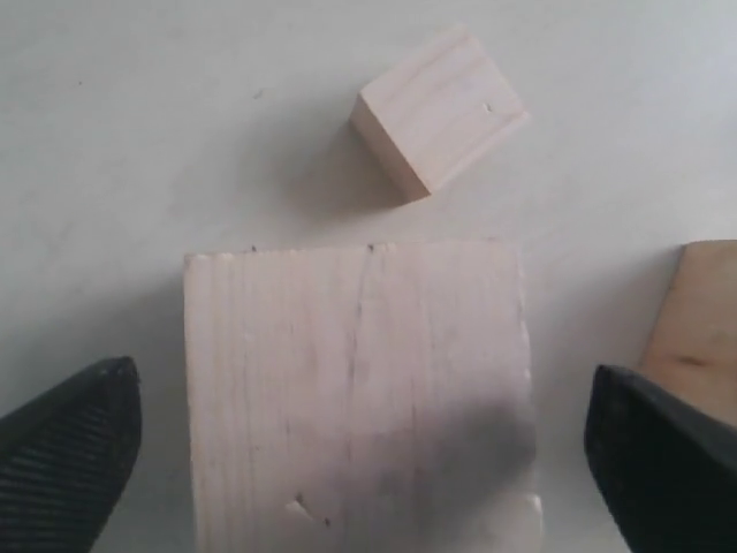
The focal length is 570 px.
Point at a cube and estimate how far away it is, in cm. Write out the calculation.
Pixel: (433, 114)
Edge pixels: (401, 62), (472, 163)
Apparent size = sqrt((472 - 401)**2 + (163 - 62)**2) = 123 px
Actual size ~ 3.8 cm
Depth = focal length * actual size / apparent size = 570 * 3.8 / 123 = 17.6 cm
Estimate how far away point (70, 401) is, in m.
0.094
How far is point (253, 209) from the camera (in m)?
0.211
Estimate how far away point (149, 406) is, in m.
0.206
